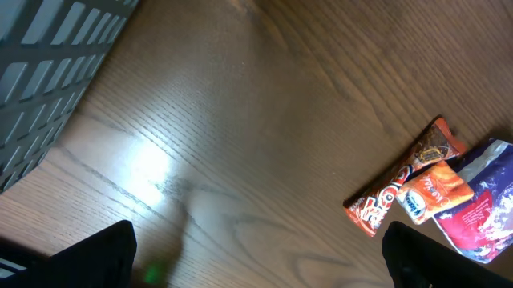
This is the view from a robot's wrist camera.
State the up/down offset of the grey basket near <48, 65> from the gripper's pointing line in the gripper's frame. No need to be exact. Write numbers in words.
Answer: up forty-eight millimetres
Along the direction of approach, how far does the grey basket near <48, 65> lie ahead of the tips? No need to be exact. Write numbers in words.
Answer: eighty millimetres
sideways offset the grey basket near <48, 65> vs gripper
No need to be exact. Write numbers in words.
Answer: left one hundred eighteen millimetres
